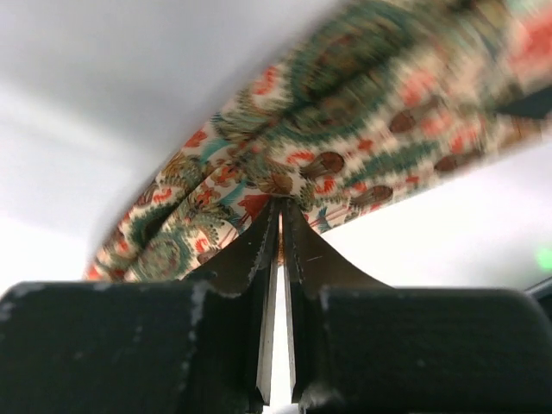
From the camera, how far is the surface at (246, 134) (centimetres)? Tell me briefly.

Estimated at 13.0 cm.

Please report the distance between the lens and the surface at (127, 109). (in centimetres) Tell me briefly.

Roughly 12.1 cm.

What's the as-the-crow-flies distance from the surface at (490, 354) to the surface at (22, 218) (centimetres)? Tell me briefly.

Looks like 18.6 cm.

